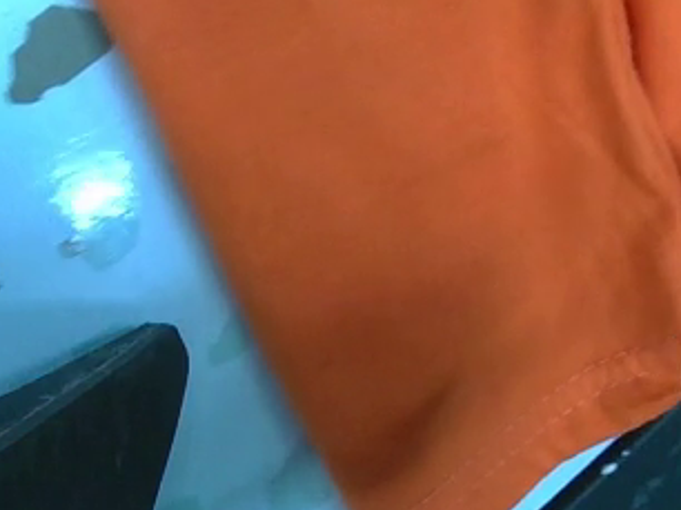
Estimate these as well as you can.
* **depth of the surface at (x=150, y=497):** 143 mm
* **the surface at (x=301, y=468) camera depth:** 176 mm
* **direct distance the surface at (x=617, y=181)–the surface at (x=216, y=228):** 87 mm
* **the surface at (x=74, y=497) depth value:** 117 mm
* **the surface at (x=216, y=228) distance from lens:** 156 mm
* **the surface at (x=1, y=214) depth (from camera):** 143 mm
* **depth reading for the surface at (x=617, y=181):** 183 mm
